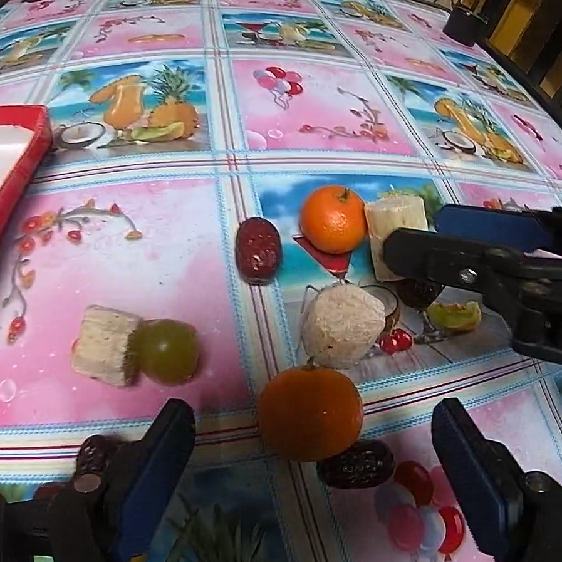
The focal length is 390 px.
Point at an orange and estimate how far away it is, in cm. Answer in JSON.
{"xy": [333, 220], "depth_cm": 17.7}
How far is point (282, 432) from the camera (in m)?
0.118
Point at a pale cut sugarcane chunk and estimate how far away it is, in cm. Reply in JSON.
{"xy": [103, 356], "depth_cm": 11.9}
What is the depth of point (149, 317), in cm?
15.4
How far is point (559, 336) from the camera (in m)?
0.082
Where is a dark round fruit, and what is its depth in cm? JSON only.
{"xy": [368, 463], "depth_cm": 13.0}
